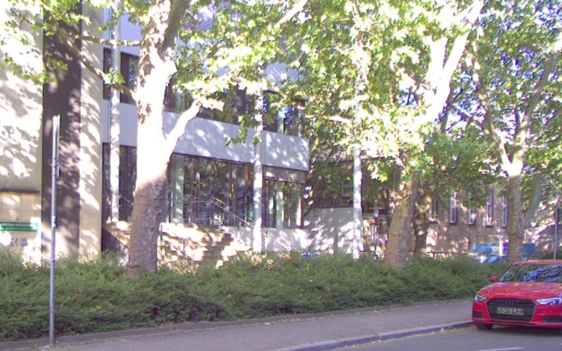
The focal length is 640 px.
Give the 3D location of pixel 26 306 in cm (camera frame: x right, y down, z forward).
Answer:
(-368, 181, 874)

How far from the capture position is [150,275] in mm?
10920

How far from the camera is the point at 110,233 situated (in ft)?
66.4

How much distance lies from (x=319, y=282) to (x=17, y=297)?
7487 millimetres

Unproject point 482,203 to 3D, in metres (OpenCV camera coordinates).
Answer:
(14.42, 2.17, 51.52)

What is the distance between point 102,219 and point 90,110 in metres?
3.56

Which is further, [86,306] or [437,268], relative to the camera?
[437,268]

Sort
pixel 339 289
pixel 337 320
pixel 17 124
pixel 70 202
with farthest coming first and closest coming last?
pixel 70 202 → pixel 17 124 → pixel 339 289 → pixel 337 320

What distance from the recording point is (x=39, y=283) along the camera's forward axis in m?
9.46

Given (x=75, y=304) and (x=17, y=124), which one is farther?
(x=17, y=124)

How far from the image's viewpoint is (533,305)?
13180mm

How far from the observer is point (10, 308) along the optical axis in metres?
8.56

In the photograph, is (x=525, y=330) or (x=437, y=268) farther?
(x=437, y=268)

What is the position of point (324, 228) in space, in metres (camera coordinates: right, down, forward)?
(2.85, 3.56, 46.03)

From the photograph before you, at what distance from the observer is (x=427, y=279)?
17.8m

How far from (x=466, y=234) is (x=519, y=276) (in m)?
43.9

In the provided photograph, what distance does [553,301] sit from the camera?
13.1 meters

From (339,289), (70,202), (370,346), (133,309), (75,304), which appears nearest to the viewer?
(75,304)

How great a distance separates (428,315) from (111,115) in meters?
11.8

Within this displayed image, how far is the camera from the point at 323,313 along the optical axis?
555 inches

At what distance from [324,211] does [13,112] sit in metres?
31.2

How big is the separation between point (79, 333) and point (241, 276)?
4.91 m

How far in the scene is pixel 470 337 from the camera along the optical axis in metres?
12.3
